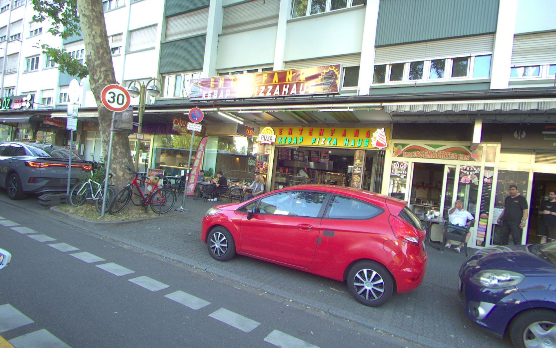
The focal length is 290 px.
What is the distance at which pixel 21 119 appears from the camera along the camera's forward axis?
58.1ft

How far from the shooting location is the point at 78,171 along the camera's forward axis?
24.9ft

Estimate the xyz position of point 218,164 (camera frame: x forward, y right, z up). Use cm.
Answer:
(1336, -283, 76)

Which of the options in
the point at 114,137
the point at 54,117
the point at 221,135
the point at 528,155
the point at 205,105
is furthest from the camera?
the point at 54,117

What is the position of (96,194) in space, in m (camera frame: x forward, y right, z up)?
(7.11, -4.55, -0.31)

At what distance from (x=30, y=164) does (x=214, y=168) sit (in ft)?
21.9

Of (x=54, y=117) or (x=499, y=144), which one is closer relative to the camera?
(x=499, y=144)

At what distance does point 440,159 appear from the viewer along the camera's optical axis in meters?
8.40

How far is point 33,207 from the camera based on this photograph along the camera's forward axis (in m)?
7.49

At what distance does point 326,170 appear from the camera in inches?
639

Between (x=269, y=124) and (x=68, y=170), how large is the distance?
21.9 ft

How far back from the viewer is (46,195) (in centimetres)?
754

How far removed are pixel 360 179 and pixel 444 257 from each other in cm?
363

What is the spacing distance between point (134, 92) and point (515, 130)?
12.0 m

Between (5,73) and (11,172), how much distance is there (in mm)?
26123

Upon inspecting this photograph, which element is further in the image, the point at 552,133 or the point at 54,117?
the point at 54,117

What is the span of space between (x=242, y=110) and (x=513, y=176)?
828 centimetres

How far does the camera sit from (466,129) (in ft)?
26.7

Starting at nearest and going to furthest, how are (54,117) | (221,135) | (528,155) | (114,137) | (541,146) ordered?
(114,137)
(541,146)
(528,155)
(221,135)
(54,117)

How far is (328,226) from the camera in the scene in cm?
402

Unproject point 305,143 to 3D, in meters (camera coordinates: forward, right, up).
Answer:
(10.56, 0.95, 1.34)

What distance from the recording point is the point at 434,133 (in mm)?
8526

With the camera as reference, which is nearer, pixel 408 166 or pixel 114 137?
pixel 114 137
